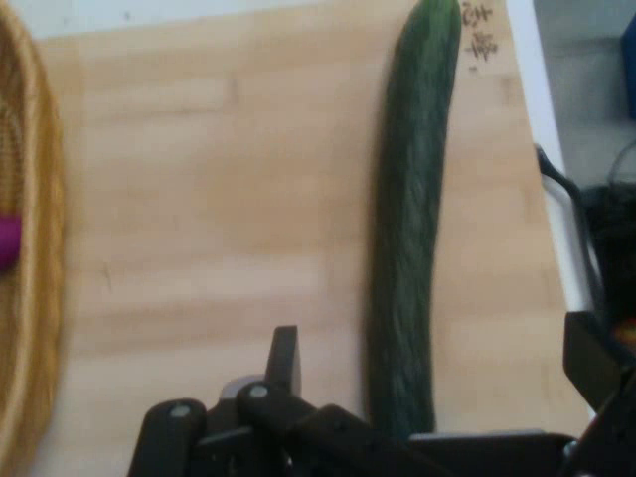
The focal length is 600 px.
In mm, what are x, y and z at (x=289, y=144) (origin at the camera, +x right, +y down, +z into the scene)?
(-18, -58, 375)

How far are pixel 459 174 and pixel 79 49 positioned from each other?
0.263 metres

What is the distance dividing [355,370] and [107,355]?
0.142 metres

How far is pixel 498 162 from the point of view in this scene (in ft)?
1.184

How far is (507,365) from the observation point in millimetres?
328

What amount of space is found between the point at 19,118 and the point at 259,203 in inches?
6.50

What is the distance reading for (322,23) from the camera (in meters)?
0.397

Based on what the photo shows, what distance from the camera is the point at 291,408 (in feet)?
0.395

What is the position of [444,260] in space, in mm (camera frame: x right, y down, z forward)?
(73, 13, 346)

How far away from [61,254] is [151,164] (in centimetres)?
7.6

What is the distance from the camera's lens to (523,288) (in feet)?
1.111

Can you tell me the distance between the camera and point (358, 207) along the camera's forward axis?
36.0 centimetres

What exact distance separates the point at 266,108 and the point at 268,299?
0.404ft

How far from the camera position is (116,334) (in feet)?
1.149

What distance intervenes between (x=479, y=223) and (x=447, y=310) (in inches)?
2.18

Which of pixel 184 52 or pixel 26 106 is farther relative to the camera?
pixel 184 52

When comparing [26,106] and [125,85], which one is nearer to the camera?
[26,106]

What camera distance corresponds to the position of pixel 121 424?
33.6 cm

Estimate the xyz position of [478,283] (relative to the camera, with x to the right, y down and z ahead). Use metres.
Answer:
(0.091, 0.026, 0.341)

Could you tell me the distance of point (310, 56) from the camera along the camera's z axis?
39.1cm
